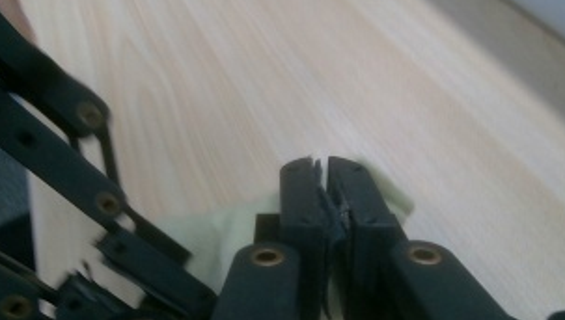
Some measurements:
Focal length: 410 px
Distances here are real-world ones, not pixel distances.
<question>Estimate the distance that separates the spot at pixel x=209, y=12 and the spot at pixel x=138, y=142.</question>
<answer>Approximately 4in</answer>
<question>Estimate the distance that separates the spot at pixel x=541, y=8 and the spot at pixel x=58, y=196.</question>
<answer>Approximately 10in</answer>
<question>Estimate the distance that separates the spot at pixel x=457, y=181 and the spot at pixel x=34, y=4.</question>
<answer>Approximately 12in</answer>
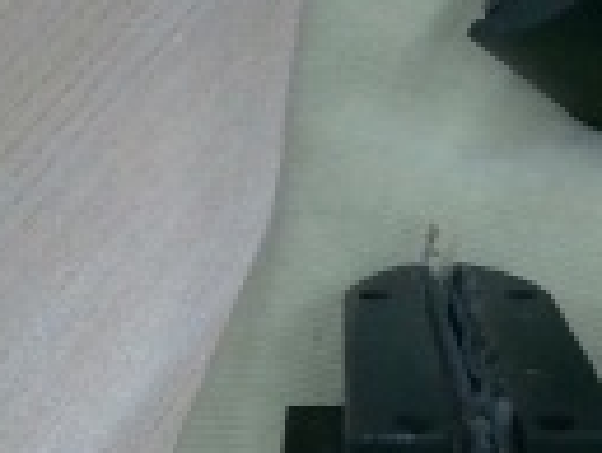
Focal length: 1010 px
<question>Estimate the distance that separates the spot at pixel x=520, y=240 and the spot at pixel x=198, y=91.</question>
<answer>Approximately 2in</answer>
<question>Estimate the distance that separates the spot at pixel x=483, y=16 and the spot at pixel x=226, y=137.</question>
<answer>Approximately 2in</answer>
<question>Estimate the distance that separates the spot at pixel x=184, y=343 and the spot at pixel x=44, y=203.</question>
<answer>Approximately 1in</answer>
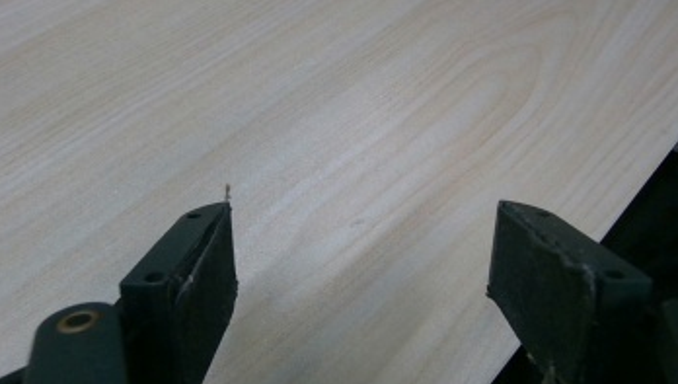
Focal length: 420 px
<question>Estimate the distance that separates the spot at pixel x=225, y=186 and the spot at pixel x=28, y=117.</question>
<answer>Approximately 3in</answer>
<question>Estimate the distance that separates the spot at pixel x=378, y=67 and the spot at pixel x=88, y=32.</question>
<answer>Approximately 4in</answer>
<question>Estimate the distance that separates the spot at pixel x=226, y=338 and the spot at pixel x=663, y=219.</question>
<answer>Approximately 11in</answer>
